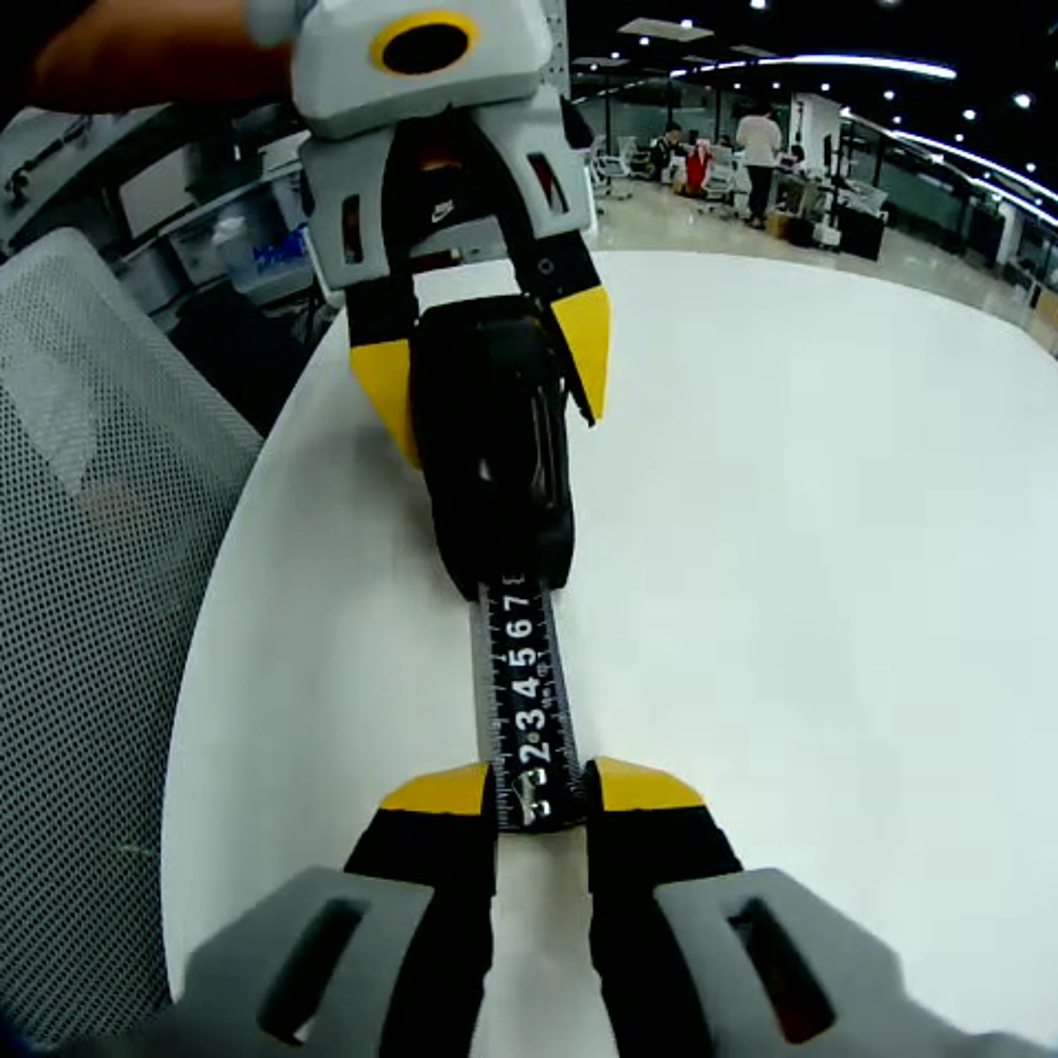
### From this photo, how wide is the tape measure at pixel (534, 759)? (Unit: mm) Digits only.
22

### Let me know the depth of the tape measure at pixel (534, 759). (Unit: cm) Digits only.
11.4

